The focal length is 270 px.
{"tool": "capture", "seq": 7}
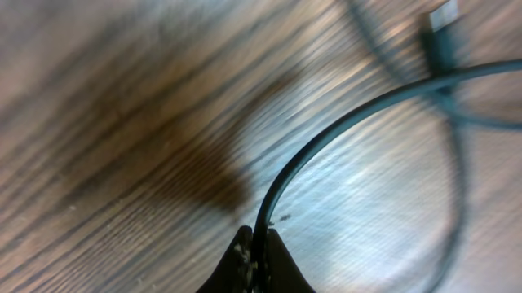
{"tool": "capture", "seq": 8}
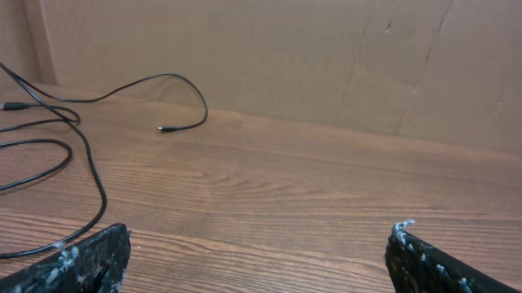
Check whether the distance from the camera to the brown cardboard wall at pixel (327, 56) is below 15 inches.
No.
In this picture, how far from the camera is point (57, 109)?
About 20.7 inches.
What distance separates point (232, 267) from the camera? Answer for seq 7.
2.5 inches.
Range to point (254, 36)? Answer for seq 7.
Roughly 3.4 inches.
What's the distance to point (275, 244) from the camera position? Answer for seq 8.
The depth is 12.0 inches.
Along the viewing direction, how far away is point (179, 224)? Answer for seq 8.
The depth is 12.3 inches.
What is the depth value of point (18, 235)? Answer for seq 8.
Estimated at 10.7 inches.
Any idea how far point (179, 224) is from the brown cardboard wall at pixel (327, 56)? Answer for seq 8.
It's about 17.4 inches.
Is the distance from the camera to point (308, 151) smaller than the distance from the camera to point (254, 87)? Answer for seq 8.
Yes.
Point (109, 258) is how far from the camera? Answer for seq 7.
Depth: 4.1 inches.
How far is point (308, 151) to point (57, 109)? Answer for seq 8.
About 19.9 inches.
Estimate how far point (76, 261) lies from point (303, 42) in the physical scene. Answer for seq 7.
I get 4.7 inches.
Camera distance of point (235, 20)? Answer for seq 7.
Close to 3.3 inches.
